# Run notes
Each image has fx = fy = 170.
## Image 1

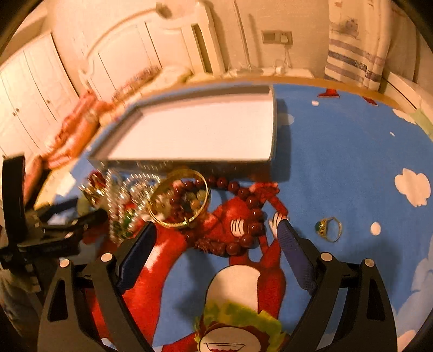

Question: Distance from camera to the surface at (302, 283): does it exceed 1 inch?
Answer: yes

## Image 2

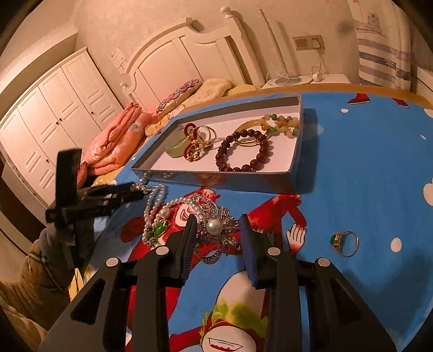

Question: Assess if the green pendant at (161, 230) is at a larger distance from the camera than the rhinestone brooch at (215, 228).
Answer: yes

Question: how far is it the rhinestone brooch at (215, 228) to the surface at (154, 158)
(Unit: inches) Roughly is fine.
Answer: 11 inches

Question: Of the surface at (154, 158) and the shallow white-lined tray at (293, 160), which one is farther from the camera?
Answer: The surface at (154, 158) is more distant.

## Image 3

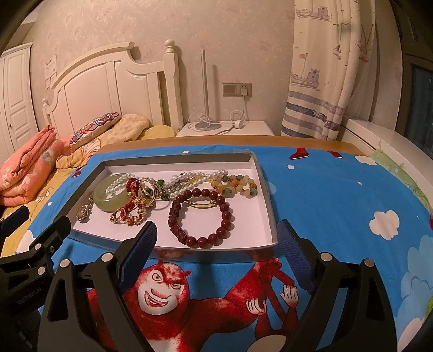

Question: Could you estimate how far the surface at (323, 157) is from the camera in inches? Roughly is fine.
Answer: It's roughly 12 inches from the lens.

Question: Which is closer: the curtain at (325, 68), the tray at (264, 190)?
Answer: Going with the tray.

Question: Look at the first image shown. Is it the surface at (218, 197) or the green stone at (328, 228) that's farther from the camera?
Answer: The farther one is the surface at (218, 197).

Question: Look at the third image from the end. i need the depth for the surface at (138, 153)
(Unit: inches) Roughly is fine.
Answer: The camera is 9 inches from the surface at (138, 153).

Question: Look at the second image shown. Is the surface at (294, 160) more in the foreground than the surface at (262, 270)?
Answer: no

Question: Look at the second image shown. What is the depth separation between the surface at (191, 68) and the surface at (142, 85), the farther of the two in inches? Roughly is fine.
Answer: Roughly 14 inches.

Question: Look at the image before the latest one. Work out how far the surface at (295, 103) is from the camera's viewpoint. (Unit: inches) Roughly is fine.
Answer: 9 inches.

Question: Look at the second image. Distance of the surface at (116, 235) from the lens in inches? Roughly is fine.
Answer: Roughly 9 inches from the viewpoint.

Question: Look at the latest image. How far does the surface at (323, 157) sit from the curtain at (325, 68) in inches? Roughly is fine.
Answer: ~21 inches

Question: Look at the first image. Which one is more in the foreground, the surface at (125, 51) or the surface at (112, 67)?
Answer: Closer: the surface at (125, 51)

